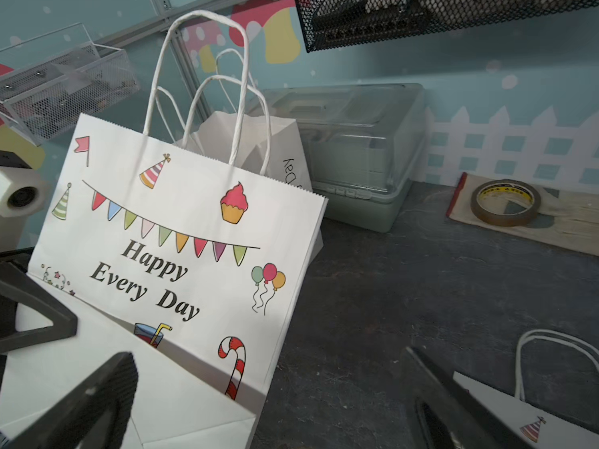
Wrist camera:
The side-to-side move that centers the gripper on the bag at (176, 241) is 2.7 in to the left.
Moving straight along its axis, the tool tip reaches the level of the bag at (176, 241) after 4.4 in.
